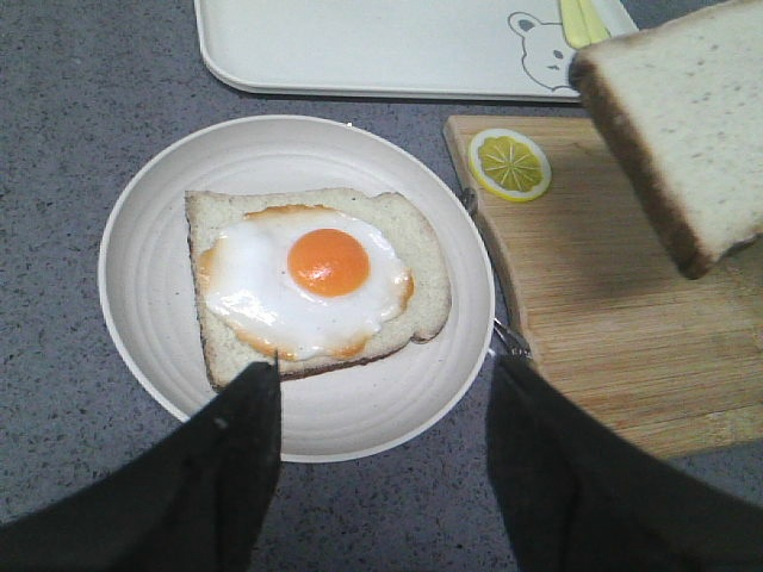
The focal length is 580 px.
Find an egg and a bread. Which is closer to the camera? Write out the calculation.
Egg: pixel (305, 280), depth: about 29.1 cm
Bread: pixel (671, 92), depth: about 25.2 cm
Depths: 25.2 < 29.1
Closer to the camera: bread
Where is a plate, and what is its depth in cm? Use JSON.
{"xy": [353, 411], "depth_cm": 28.5}
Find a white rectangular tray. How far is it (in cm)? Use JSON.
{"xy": [361, 48], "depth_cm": 43.0}
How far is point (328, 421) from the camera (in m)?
0.279
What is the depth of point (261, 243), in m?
0.295
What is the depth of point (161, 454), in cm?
8.0
